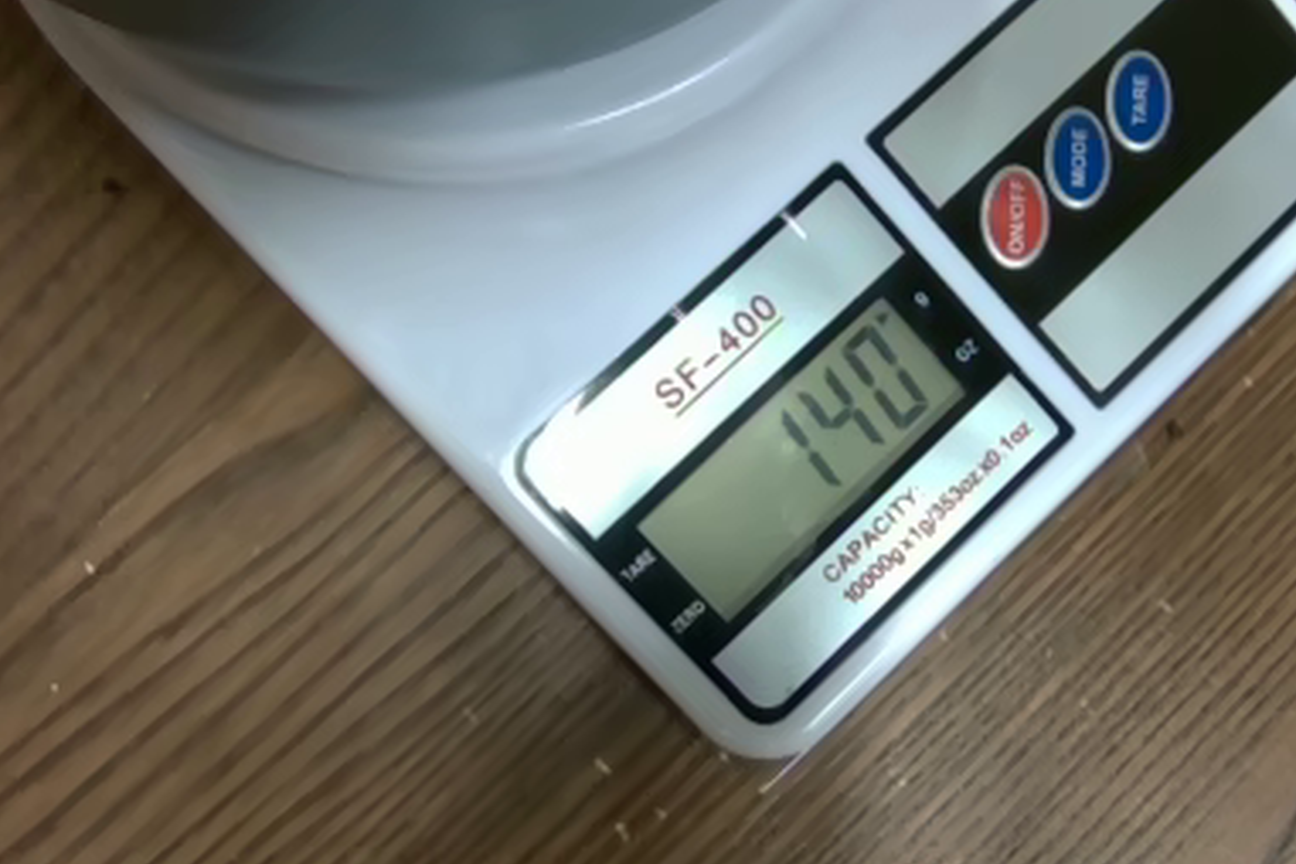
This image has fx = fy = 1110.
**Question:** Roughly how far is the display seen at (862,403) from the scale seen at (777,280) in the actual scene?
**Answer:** About 0.9 inches.

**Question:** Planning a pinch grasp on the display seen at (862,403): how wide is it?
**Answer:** Best guess: 0.8 inches.

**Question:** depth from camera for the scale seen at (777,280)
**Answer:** About 6.5 inches.

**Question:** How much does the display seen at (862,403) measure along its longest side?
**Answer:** Roughly 2.0 inches.

